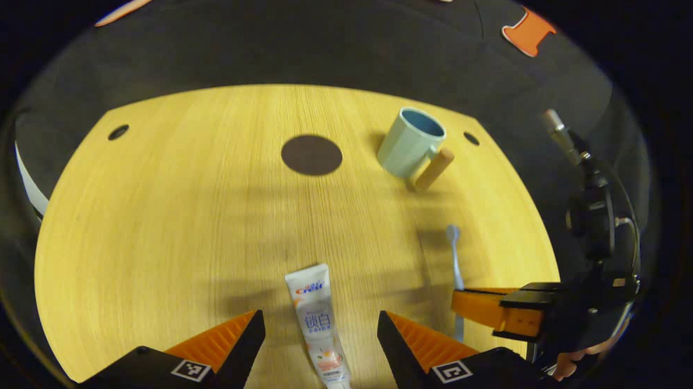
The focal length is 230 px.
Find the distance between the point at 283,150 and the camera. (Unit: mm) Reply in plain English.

Somewhere near 346 mm.

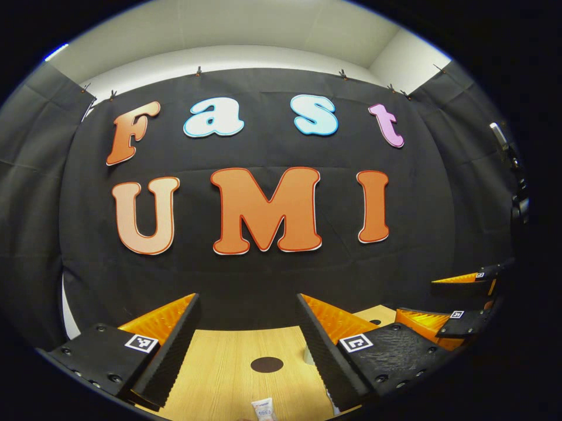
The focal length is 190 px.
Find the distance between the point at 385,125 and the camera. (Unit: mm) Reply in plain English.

Somewhere near 762 mm.

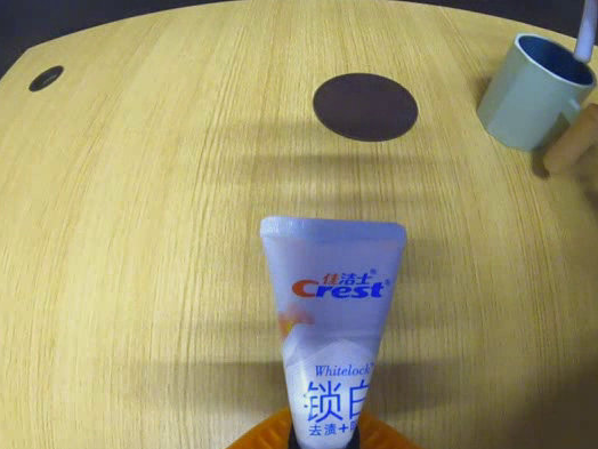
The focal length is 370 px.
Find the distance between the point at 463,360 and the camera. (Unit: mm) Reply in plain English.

Somewhere near 187 mm.

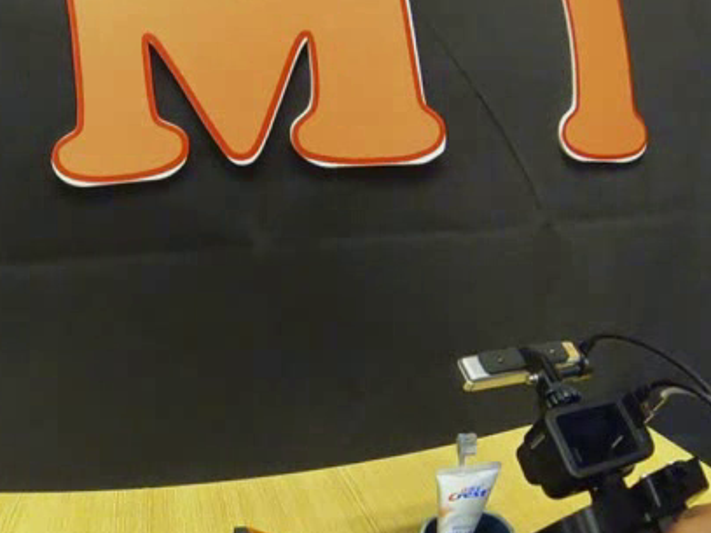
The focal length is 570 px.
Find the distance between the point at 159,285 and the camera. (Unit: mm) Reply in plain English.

Somewhere near 514 mm.

